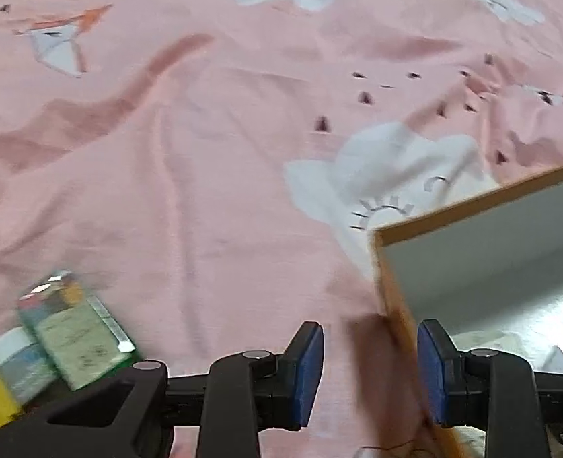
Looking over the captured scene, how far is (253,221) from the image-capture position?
33.0 cm

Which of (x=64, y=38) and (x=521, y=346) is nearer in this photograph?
(x=521, y=346)

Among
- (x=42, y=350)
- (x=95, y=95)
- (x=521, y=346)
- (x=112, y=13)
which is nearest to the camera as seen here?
(x=42, y=350)

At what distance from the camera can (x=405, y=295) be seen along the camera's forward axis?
319mm

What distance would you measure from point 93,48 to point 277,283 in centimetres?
29.9

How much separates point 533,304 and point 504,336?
0.036 m

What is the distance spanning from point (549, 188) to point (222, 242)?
206 mm

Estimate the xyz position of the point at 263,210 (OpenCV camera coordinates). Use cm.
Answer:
(-1.2, -1.2, 33.5)

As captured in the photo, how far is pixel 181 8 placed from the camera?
0.522 meters

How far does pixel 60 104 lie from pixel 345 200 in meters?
0.234

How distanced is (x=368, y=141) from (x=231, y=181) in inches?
4.72

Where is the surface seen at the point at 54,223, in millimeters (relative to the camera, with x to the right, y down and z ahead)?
(-146, -2, 297)

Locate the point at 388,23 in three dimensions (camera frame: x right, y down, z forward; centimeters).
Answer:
(11.6, -23.4, 53.0)

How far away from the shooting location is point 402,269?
0.294 meters

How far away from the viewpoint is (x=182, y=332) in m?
0.289

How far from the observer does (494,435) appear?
0.068 metres

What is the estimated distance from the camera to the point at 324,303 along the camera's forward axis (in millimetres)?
307

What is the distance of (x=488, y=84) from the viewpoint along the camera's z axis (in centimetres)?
49.0

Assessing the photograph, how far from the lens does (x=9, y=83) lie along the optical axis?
362mm

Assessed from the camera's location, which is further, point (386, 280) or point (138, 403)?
point (386, 280)

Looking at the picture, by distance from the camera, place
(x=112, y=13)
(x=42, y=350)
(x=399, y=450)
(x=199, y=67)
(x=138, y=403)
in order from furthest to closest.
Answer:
(x=112, y=13)
(x=199, y=67)
(x=399, y=450)
(x=42, y=350)
(x=138, y=403)

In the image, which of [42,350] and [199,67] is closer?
[42,350]

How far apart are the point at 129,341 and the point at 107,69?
25.3 centimetres
